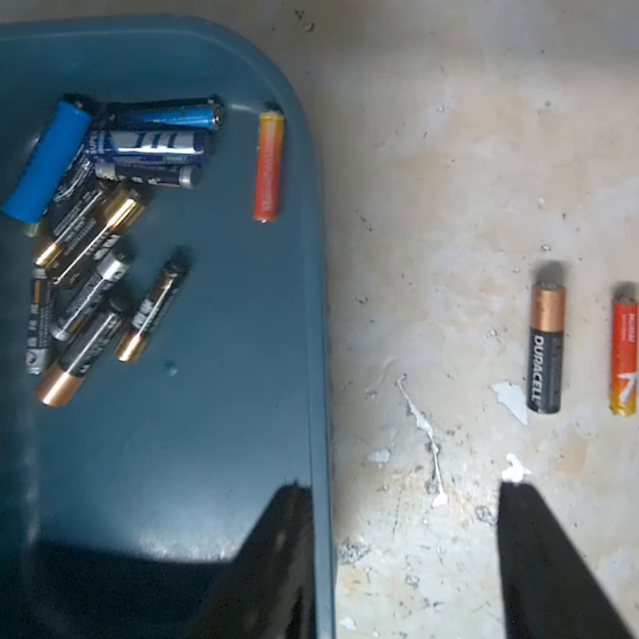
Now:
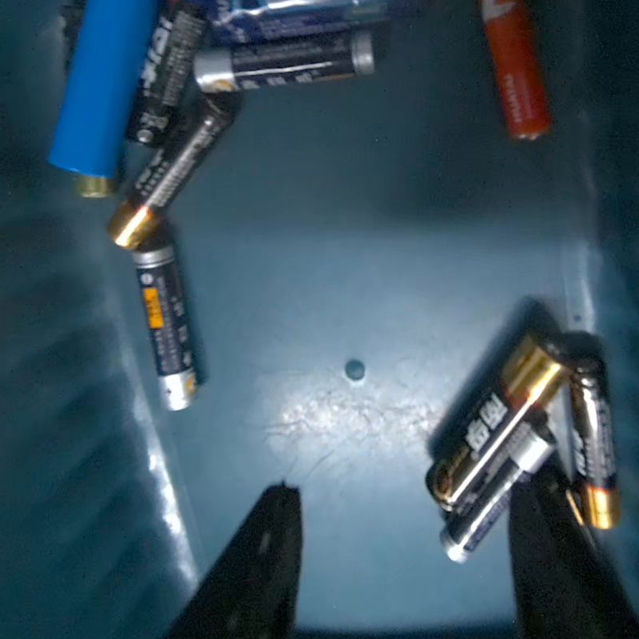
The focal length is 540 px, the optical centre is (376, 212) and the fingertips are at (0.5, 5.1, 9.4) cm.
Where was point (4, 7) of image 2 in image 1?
[6, 128]
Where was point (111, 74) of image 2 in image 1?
[49, 168]
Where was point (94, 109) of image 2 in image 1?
[35, 185]
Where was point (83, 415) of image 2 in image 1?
out of view
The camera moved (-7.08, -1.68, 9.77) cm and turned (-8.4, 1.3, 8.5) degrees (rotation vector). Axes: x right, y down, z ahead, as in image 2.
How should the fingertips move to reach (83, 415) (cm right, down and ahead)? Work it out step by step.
Match in image 1: out of view, so can't triangulate
Depth by eye: about 14.2 cm
Right of the camera: about -7.7 cm
Down from the camera: about 5.0 cm
Offset = (right, down, depth) - fingertips = (-7.7, 5.0, 14.2) - (0.5, 5.1, 9.4) = (-8.2, -0.1, 4.8) cm
Between the fingers? no
